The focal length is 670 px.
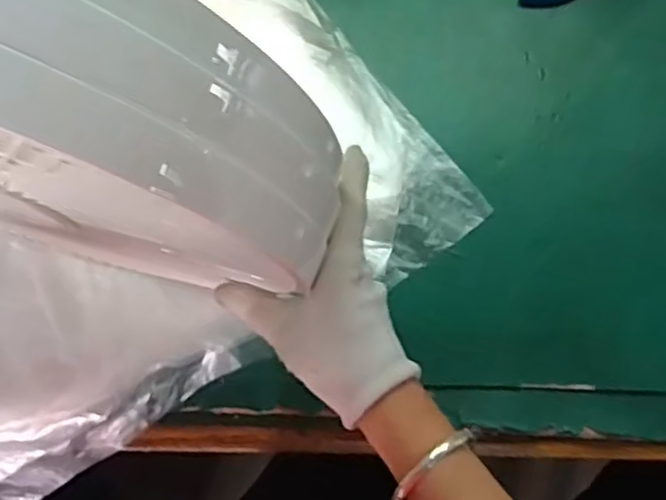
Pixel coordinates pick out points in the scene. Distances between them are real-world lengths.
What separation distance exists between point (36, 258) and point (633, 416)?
1.471ft

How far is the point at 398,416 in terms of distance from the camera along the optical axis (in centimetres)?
36.0

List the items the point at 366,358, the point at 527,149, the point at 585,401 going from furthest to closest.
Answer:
the point at 527,149, the point at 585,401, the point at 366,358

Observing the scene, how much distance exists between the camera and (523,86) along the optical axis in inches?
21.18

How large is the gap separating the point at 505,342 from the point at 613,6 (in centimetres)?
31.9

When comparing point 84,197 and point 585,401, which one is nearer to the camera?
point 84,197

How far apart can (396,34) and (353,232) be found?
0.849ft

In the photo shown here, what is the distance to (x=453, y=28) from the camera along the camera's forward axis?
1.848 ft

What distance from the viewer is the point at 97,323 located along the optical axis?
0.506m

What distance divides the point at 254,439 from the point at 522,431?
193 millimetres

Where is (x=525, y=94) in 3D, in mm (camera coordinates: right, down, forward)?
(163, -130, 536)

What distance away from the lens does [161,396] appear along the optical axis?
1.652 ft

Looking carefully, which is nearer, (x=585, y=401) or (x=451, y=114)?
(x=585, y=401)

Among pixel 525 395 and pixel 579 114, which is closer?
pixel 525 395

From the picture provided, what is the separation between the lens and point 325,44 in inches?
22.12

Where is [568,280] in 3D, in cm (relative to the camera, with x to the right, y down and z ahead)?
(18.1, 2.4, 49.6)

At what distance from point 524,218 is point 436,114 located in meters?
0.115

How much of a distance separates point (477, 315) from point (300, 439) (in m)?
0.157

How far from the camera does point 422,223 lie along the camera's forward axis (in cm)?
51.6

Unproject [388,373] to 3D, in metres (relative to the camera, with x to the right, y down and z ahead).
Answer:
(0.031, 0.065, 0.363)

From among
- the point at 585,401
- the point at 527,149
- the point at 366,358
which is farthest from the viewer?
the point at 527,149

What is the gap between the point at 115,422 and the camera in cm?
51.3

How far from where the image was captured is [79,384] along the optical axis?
1.640ft
